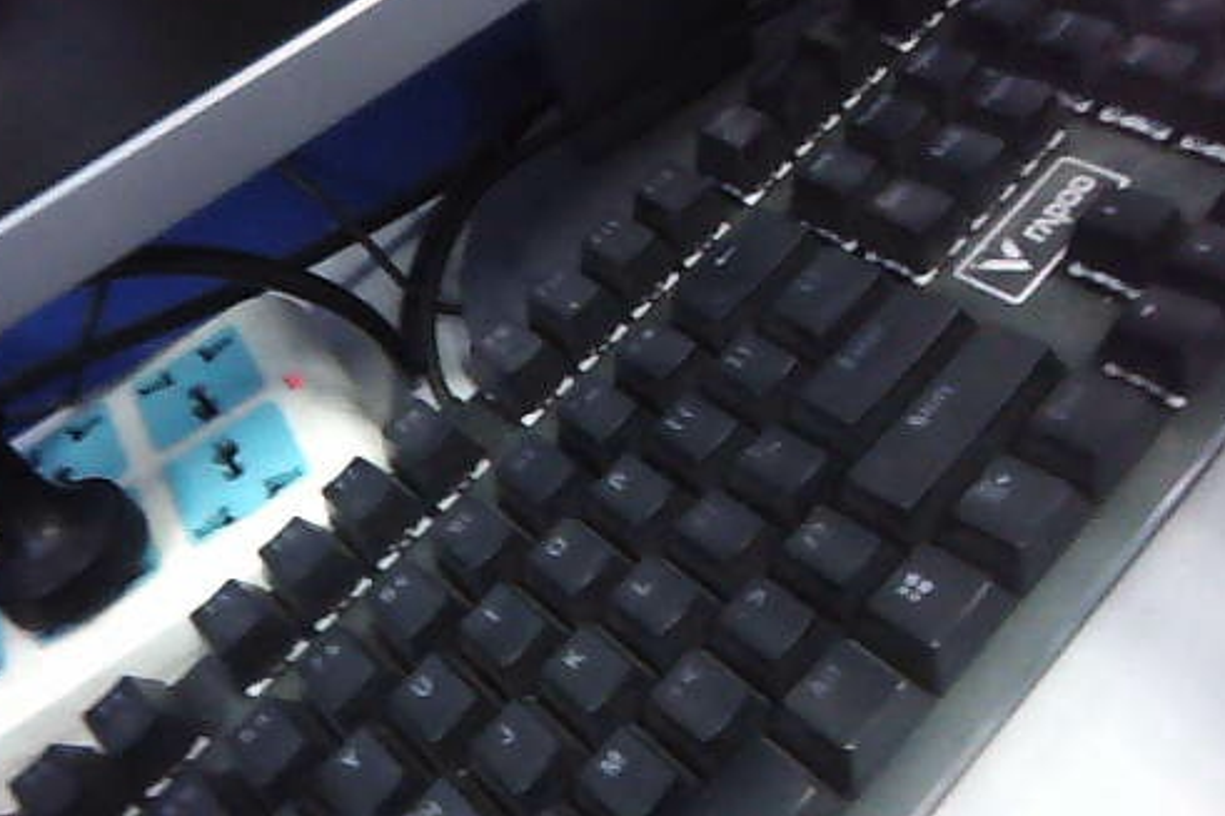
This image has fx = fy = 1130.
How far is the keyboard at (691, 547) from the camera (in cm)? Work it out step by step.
Physical size ≈ 13.2 cm
Edge pixels: (483, 334), (936, 799)
Size in the image = sqrt((936 - 483)^2 + (799 - 334)^2) = 649 px
Depth = focal length * physical size / size in the image = 1130 * 13.2 / 649 = 23.0 cm
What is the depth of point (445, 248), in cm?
34.4
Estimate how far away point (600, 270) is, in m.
0.268
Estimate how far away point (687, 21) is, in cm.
32.9
